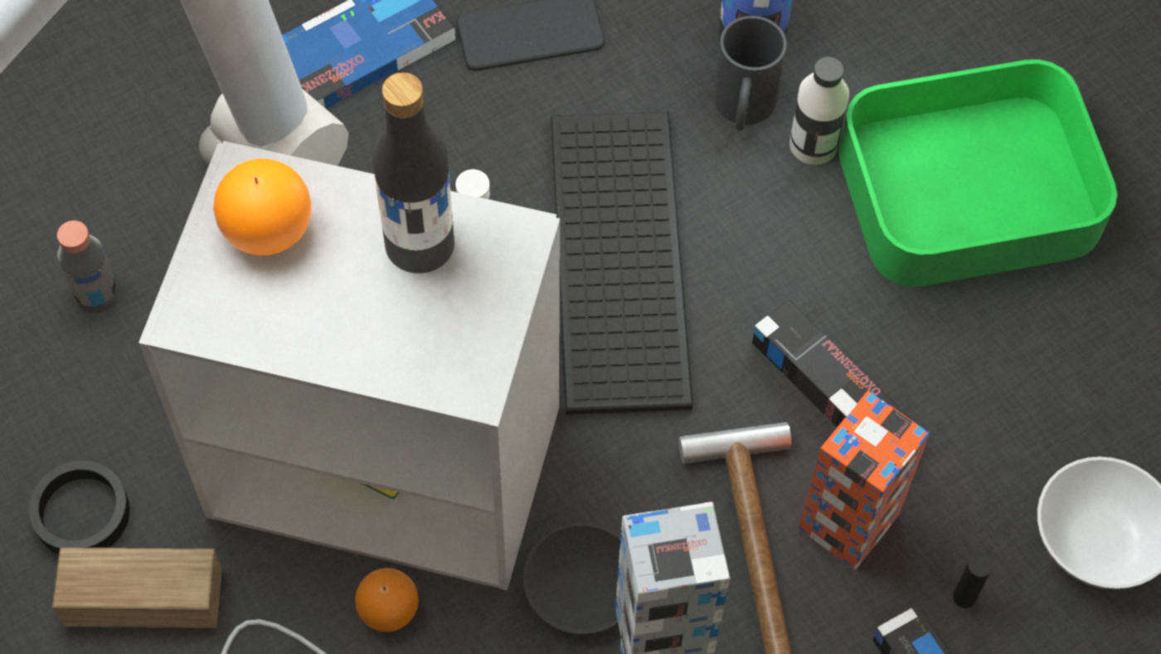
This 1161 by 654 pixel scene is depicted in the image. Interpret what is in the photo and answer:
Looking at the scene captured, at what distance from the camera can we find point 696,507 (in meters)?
1.601

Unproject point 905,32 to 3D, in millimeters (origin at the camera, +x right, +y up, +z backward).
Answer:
(368, 333, -2338)

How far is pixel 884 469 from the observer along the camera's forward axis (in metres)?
1.873

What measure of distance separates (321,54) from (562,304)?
40.8 centimetres

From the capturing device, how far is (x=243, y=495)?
6.742 feet

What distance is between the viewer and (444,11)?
2.345m

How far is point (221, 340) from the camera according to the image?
1721mm

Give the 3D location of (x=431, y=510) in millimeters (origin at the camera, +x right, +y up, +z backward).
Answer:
(-148, -182, -2049)

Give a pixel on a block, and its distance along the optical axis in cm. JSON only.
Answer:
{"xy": [138, 588], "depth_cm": 195.8}

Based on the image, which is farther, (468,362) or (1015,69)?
(1015,69)

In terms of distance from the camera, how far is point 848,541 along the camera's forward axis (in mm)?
1994

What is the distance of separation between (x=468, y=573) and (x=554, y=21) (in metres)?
0.667

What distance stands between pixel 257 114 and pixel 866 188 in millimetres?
648

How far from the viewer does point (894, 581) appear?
202.9 centimetres

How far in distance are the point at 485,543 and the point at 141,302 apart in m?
0.456

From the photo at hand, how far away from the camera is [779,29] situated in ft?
7.250

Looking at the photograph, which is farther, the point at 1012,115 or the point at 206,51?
the point at 1012,115
